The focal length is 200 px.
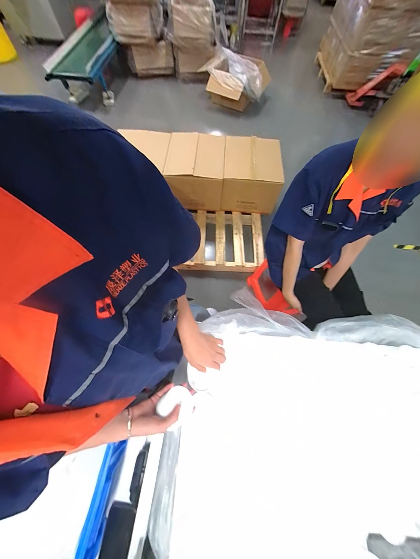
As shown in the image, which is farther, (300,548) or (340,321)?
(340,321)

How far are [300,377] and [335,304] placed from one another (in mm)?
427

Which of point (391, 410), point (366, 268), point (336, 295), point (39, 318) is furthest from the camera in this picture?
point (366, 268)

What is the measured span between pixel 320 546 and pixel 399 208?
3.193 feet

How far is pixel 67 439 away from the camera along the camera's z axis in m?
0.192

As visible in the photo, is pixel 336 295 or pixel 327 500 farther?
pixel 336 295

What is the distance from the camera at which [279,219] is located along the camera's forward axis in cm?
79.6

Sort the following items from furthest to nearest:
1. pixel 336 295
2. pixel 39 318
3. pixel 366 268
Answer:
pixel 366 268, pixel 336 295, pixel 39 318

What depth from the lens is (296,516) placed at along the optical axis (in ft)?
1.603

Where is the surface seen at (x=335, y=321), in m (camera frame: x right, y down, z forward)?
(0.490, 0.165, 0.779)

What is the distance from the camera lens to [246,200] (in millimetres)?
1647

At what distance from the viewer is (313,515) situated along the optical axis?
1.608ft

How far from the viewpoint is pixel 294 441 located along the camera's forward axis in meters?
0.592

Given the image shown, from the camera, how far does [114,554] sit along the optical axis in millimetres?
663

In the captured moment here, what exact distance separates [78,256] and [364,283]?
1888mm

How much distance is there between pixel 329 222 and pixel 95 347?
2.690 ft

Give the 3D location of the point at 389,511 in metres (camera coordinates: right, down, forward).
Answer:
(0.527, 0.682, 0.587)

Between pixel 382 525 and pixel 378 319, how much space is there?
60.0 cm

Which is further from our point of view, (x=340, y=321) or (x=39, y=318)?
(x=340, y=321)

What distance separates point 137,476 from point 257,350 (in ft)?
1.562

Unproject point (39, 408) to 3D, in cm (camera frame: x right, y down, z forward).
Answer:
(-16.1, 12.2, 18.9)

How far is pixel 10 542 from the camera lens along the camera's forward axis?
1.421 ft

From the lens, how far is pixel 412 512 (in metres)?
0.587
